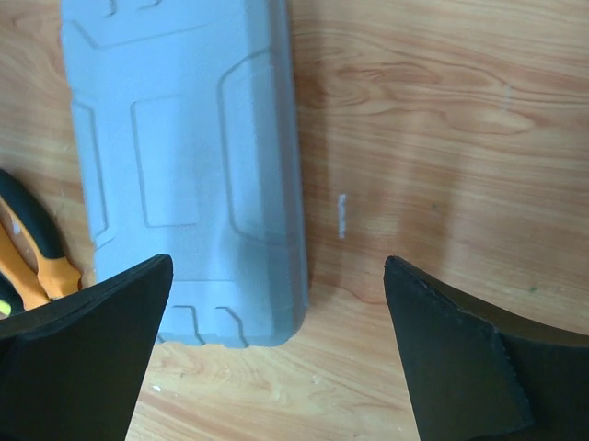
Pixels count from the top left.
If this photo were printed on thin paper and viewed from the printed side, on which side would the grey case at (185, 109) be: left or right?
Left.
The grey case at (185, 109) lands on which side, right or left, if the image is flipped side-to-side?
Right.
